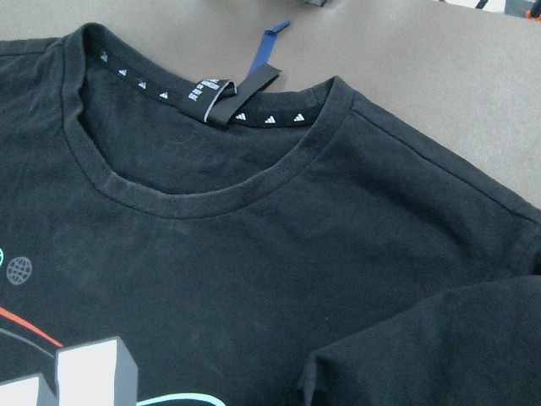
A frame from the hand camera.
Input: Along the viewing direction, how far away is pixel <390, 52> (inches)?
Output: 10.5
Input: Along the viewing direction, how far away is pixel <51, 192> (inches)?
Output: 10.3
Input: the depth at pixel <206, 197> (inches)?
Output: 9.6
Input: Checking: how far is pixel <319, 145> from my camera right now (inches)?
Output: 9.6
Input: what is distance of pixel <294, 46> to the camera
In inches, please.
Output: 10.8
Input: In this picture, how far from the camera is pixel <333, 114> (inches)?
Output: 9.5
Input: What's the depth to pixel <486, 130> (inches)?
Output: 9.6
